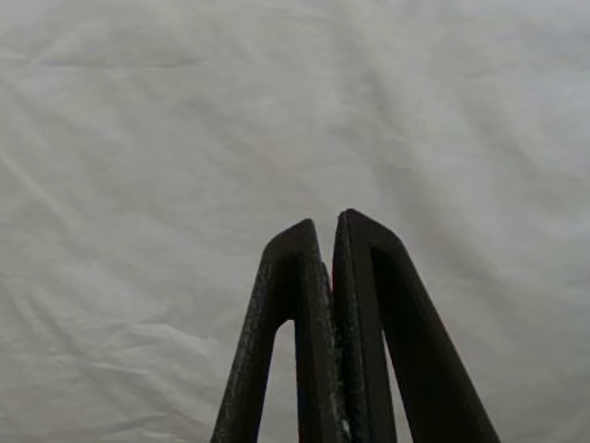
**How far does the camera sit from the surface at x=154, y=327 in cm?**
52.5 centimeters.

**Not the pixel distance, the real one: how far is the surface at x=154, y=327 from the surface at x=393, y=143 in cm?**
18.6 centimeters.

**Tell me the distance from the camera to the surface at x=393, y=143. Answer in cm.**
48.6 centimeters.

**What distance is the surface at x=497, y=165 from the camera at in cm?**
47.8 centimeters.

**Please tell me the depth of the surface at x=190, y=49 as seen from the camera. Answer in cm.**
50.0 centimeters.

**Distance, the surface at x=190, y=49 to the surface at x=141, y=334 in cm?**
17.8 centimeters.

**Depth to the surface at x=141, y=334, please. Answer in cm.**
52.8 centimeters.

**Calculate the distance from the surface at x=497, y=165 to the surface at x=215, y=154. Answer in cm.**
16.2 centimeters.

